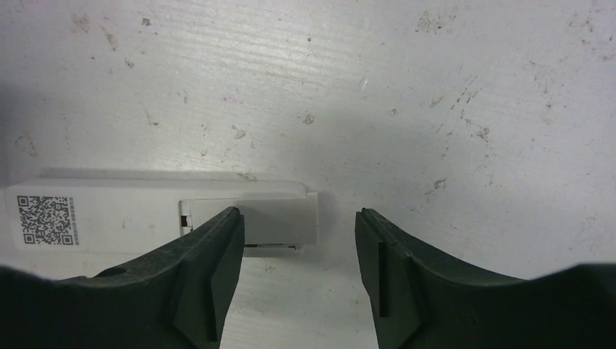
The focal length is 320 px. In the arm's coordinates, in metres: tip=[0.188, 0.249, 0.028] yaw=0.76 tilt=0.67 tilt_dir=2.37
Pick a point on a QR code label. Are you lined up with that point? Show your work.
QR code label: at (46, 211)
Where the gripper would land if it went straight down: (299, 209)
Gap right in the picture ≈ -0.125 m
Gap up in the picture ≈ -0.001 m
Picture right, in the arm's axes = (cos(yaw), sin(yaw)) = (cos(0.76), sin(0.76)) = (0.725, 0.689)
Picture up, in the arm's axes = (-sin(yaw), cos(yaw)) = (-0.689, 0.725)
Move = gap right × picture right + gap up × picture up = -0.125 × (0.725, 0.689) + (-0.001) × (-0.689, 0.725) = (-0.090, -0.087) m
Goal = tip + move = (0.188, 0.249) + (-0.090, -0.087) = (0.098, 0.162) m
Distance to move = √((-0.090)² + (-0.087)²) = 0.125 m
Lined up (within 0.02 m)? 0.125 ≥ 0.02, so no
